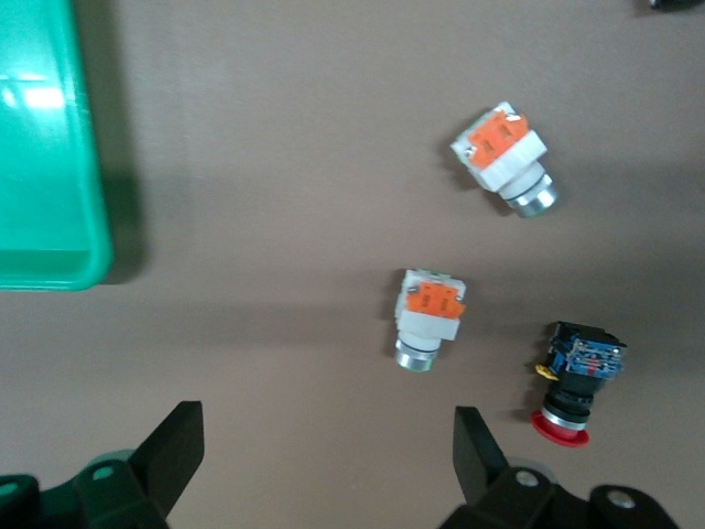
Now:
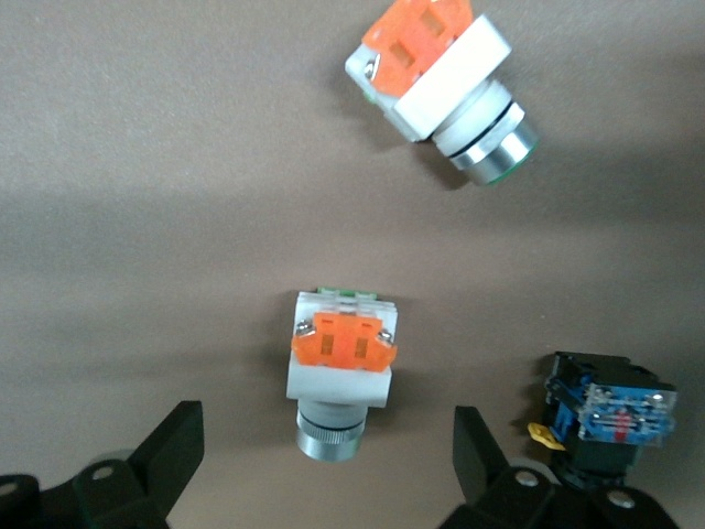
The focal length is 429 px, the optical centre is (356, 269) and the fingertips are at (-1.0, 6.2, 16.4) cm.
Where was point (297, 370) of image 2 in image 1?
[406, 314]
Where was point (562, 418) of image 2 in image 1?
[557, 361]
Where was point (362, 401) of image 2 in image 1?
[441, 336]
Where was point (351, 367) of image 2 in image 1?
[437, 315]
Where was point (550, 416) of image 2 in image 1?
[550, 360]
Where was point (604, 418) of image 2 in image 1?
[582, 360]
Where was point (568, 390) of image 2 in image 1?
[563, 344]
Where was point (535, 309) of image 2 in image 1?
[548, 293]
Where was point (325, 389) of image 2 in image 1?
[420, 326]
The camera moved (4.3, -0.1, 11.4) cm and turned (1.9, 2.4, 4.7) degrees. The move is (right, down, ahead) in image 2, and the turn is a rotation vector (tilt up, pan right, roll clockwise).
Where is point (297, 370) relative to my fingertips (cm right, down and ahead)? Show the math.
Match in image 1: (406, 314)
Lens distortion: small
Corrected for the turn = (406, 314) rotated by (-1.9, -2.4, -4.7) degrees = (392, 325)
Parallax in x = 392 − 297 = 95 px
Pixels from centre = 392 − 356 = 36 px
Depth = (focal length × move right − pixels from centre × move ahead) / parallax = (429 × 4.3 − 36 × 11.4) / 95 = (1844.7 − 410.4) / 95 = 1434.3 / 95 = 15.1 cm
Right of the camera = (x − centre x) × depth / focal length = (297 − 356) × 15.1 / 429 = -2.1 cm
Down from the camera = (y − centre y) × depth / focal length = (370 − 269) × 15.1 / 429 = 3.6 cm
Offset = (right, down, depth) − fingertips = (-2.1, 3.6, 15.1) − (-1.0, 6.2, 16.4) = (-1.1, -2.6, -1.3) cm
Would closing now pinch that exact spot? no
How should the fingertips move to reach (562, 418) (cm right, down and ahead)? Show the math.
Match in image 1: (557, 361)
Lens distortion: small
Corrected for the turn = (557, 361) rotated by (-1.9, -2.4, -4.7) degrees = (544, 358)
Parallax in y = 358 − 418 = -60 px
Pixels from centre = 358 − 269 = 89 px
Depth = (focal length × move down − pixels from centre × move ahead) / parallax = (429 × (-0.1) − 89 × 11.4) / (-60) = (-42.9 − 1014.6) / (-60) = -1057.5 / (-60) = 17.6 cm
Right of the camera = (x − centre x) × depth / focal length = (562 − 356) × 17.6 / 429 = 8.5 cm
Down from the camera = (y − centre y) × depth / focal length = (418 − 269) × 17.6 / 429 = 6.1 cm
Offset = (right, down, depth) − fingertips = (8.5, 6.1, 17.6) − (-1.0, 6.2, 16.4) = (9.5, -0.1, 1.2) cm
Would closing now pinch that exact spot? no
